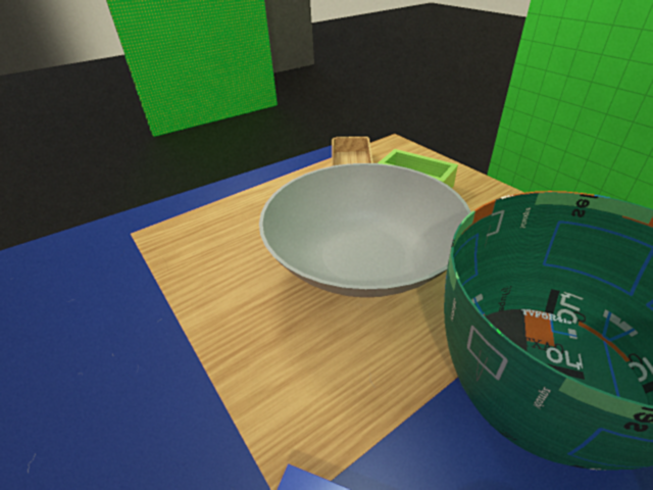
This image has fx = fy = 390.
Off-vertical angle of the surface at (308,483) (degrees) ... 90
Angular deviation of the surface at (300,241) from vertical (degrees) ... 52
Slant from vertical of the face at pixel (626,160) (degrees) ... 0
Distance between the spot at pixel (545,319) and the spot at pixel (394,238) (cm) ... 14.8
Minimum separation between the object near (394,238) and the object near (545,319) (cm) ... 1.0
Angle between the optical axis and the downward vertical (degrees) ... 50
